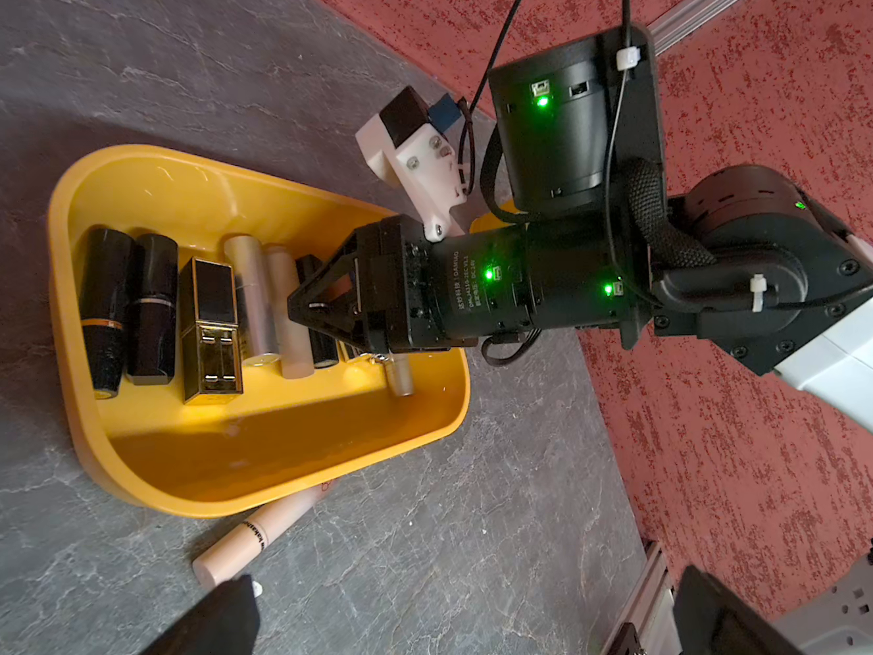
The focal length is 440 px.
Question: Where does the storage box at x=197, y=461 sit laterally compared with the fingertips? Write numbers in words.
Answer: One hundred forty-seven millimetres to the left.

Question: How far ahead of your fingertips is the storage box, counting only the way the gripper faces? Write numbers in words.
Answer: One hundred twenty-eight millimetres.

